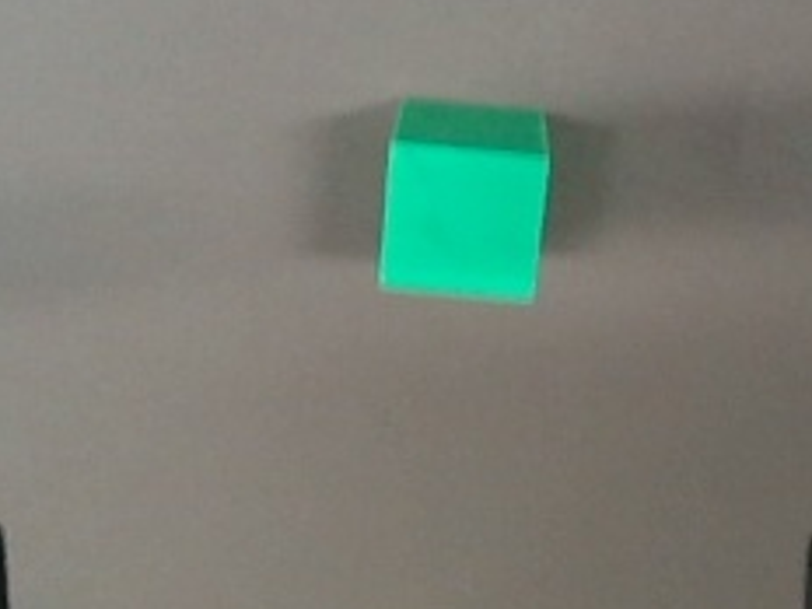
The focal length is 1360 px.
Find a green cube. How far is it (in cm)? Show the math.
Pixel: (463, 194)
Edges: (388, 194), (544, 208)
Apparent size = sqrt((544 - 388)^2 + (208 - 194)^2) = 157 px
Actual size ≈ 3.4 cm
Distance from the camera = focal length * actual size / apparent size = 1360 * 3.4 / 157 = 29.5 cm
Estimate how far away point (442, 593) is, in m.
0.35
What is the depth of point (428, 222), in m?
0.29
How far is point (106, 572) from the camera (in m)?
0.35
